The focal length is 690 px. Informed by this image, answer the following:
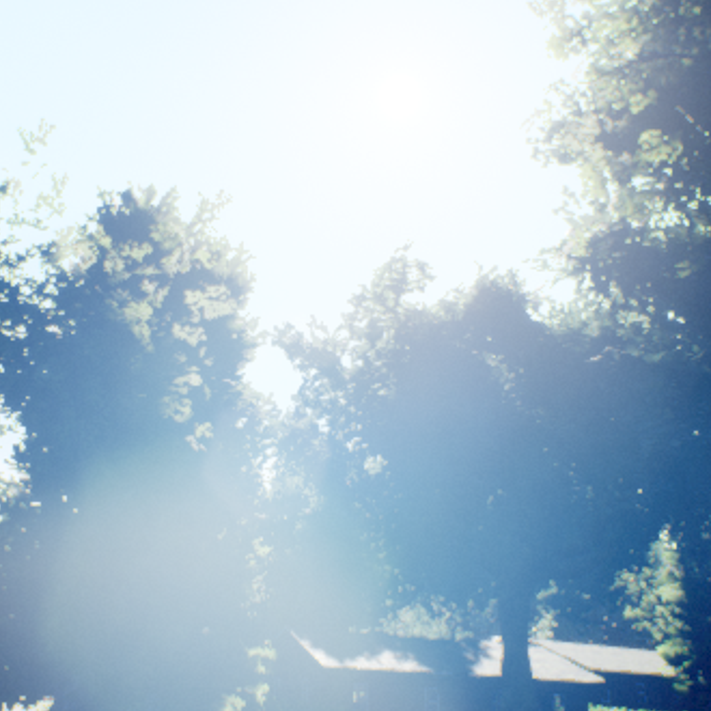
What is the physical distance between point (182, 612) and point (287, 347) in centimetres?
2152

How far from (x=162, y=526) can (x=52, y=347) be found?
7486 millimetres

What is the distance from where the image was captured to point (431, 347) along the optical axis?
4067cm

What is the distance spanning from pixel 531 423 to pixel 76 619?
24.3m

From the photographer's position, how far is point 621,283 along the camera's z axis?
29.8 metres

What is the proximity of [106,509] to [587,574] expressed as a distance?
32061 millimetres

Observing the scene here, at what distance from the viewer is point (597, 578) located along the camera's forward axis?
45.1m

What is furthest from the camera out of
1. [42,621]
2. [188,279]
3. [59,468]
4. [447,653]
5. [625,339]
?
[447,653]

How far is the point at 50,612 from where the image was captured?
22554 millimetres

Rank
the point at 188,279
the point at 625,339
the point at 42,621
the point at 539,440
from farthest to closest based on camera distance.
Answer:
1. the point at 539,440
2. the point at 625,339
3. the point at 188,279
4. the point at 42,621

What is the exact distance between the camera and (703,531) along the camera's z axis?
38.7m

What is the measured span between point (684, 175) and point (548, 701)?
35973 millimetres

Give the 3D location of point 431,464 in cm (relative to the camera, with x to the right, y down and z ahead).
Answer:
(406, 614, 3864)

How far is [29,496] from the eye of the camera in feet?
89.7

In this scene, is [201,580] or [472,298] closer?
[201,580]

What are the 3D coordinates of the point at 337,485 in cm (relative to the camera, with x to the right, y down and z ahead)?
(-133, 819, 4258)

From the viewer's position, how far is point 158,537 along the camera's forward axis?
25.6 m

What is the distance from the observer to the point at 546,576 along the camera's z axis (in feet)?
138

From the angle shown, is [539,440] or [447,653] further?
[447,653]

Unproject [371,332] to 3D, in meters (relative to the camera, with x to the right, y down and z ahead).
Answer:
(0.80, -1.32, 43.91)

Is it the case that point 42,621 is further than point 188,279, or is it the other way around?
point 188,279

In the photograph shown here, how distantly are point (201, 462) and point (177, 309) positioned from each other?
6.92 meters

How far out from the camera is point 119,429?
26.2 m
